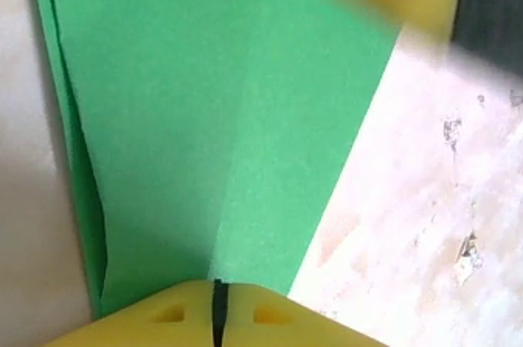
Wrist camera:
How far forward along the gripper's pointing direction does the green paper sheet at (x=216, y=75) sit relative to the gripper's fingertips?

about 1.2 centimetres

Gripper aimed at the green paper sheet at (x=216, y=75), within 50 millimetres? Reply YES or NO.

YES

